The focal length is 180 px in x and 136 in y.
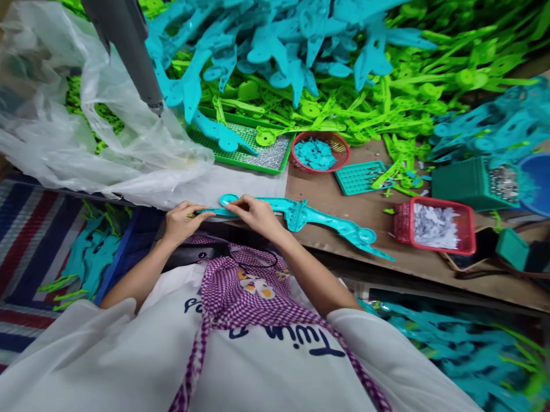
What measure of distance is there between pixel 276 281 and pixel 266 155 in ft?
1.384

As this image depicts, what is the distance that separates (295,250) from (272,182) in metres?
0.208

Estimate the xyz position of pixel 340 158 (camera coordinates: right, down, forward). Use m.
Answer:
(0.149, -0.155, 0.510)

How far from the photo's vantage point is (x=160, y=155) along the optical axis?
281 mm

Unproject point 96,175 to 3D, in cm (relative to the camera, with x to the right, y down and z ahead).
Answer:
(-29.6, -6.8, 24.3)

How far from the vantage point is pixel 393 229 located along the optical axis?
0.537 metres

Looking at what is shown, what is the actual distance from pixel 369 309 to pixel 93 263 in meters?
1.185

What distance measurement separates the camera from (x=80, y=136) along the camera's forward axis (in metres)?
0.239

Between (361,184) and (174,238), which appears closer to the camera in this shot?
(174,238)

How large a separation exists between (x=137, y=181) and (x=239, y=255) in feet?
1.112

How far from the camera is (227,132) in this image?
1.234 feet

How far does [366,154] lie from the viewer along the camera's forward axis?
1.811 feet

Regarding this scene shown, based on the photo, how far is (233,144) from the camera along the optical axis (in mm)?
384

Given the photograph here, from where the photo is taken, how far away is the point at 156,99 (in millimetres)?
244

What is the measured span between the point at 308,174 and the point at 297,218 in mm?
149

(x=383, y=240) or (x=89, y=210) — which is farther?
(x=89, y=210)

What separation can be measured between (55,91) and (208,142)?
11.39 inches

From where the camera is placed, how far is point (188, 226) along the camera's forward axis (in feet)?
1.102

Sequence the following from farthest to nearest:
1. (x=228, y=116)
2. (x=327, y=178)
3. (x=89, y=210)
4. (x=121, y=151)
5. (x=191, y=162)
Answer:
(x=89, y=210) → (x=327, y=178) → (x=228, y=116) → (x=191, y=162) → (x=121, y=151)

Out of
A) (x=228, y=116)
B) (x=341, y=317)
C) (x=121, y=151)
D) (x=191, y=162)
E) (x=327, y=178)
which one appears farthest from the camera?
(x=327, y=178)

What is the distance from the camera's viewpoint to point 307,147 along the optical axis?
48.7 centimetres

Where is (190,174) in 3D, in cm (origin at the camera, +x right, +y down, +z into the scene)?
(-15.6, -7.7, 31.6)

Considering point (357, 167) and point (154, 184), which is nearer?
point (154, 184)
